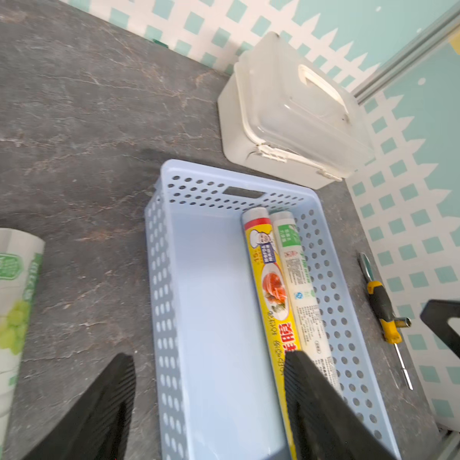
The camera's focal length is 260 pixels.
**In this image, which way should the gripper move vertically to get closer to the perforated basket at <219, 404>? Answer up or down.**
Down.

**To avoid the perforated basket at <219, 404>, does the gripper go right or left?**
Left.

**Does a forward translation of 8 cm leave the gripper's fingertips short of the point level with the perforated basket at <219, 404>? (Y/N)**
Y.

